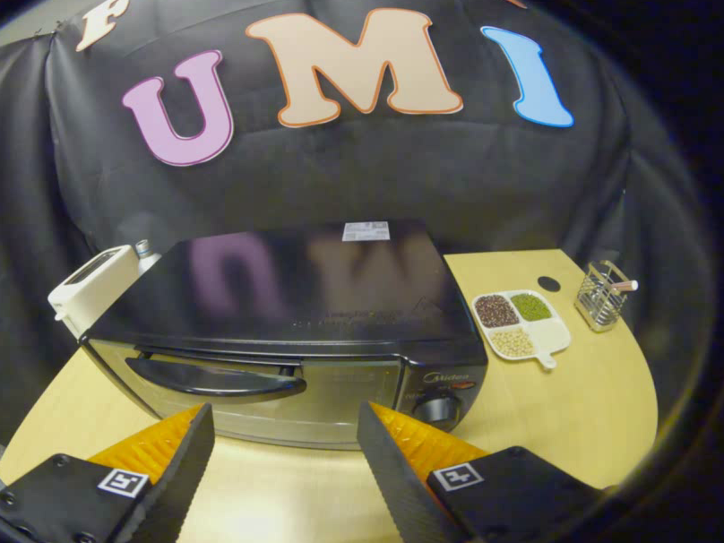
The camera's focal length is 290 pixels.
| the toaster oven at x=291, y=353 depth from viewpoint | 15.8 cm |
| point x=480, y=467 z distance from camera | 6.9 cm |
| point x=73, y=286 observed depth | 31.8 cm |
